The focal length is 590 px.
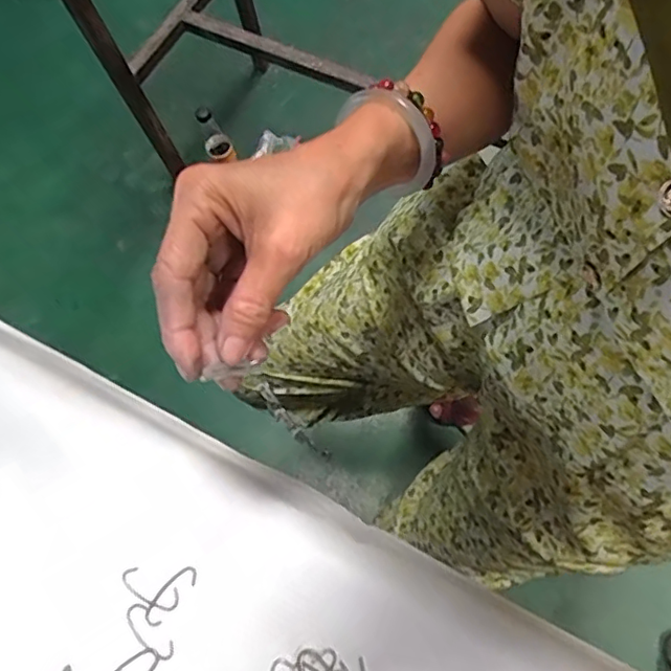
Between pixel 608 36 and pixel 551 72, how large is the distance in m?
0.058

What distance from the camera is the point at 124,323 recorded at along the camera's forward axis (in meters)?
1.365

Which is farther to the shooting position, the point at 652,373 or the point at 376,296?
the point at 376,296

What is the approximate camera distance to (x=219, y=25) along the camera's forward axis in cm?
115.0

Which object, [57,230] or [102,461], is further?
[57,230]

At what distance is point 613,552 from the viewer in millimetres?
454

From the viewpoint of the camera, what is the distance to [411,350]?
0.544 metres

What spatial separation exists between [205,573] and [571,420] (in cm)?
25.0

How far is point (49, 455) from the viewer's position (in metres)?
0.429

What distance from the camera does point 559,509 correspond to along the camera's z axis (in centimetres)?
46.6

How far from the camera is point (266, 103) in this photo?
1.529 meters

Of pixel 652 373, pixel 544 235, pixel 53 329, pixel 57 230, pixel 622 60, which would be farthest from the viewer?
pixel 57 230

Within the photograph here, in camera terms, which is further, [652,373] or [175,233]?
[652,373]

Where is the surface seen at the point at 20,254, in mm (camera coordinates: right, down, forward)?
(-731, -196, 1457)

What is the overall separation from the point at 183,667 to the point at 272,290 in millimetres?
244

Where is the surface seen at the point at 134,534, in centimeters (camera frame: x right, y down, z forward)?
(-12.3, 12.1, 40.0)

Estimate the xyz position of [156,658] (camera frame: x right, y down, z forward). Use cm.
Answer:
(-10.1, 18.4, 37.7)

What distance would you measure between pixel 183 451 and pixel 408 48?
1.524m

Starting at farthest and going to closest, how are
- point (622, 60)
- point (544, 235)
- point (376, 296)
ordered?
point (376, 296)
point (544, 235)
point (622, 60)

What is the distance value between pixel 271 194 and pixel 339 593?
249mm

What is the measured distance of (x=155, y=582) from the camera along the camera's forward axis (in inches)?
15.28

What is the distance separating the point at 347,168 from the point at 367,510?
0.987 m

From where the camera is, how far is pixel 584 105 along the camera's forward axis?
264mm
